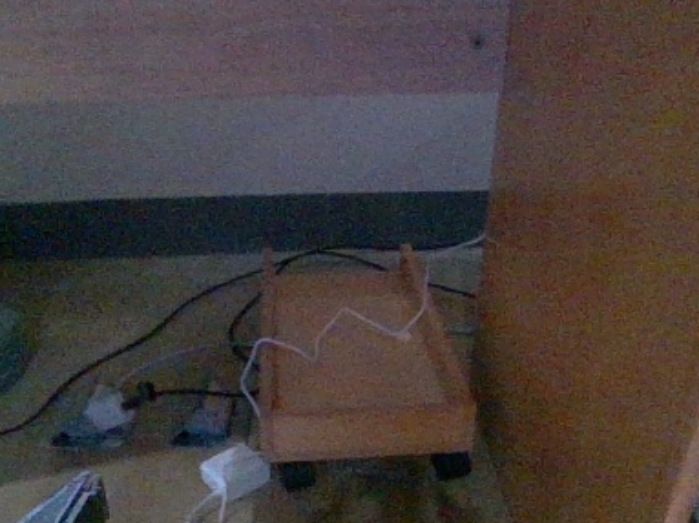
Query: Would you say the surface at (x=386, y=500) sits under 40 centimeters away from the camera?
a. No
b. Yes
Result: a. No
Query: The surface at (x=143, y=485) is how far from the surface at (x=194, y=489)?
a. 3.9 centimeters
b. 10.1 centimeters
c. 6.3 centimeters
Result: c. 6.3 centimeters
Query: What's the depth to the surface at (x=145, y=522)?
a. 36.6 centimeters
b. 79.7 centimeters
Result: b. 79.7 centimeters
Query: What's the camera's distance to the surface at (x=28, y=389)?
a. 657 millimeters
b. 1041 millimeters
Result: b. 1041 millimeters
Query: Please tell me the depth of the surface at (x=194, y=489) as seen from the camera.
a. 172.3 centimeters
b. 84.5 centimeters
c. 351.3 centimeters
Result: b. 84.5 centimeters
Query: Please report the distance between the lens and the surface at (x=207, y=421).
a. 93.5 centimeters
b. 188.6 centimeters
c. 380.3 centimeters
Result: a. 93.5 centimeters
